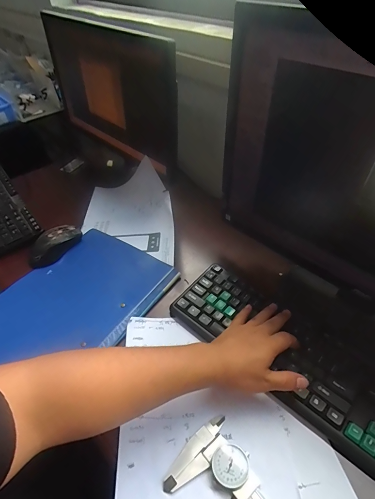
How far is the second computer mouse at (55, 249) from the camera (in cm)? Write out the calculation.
Opposite edges: (31, 268), (77, 227)
Physical size ≈ 12.3 cm
Size in pixels = √((77 - 31)² + (268 - 227)²) = 62 px
Focal length ≈ 300 px
Depth = focal length × physical size / size in pixels = 300 × 12.3 / 62 = 59.5 cm
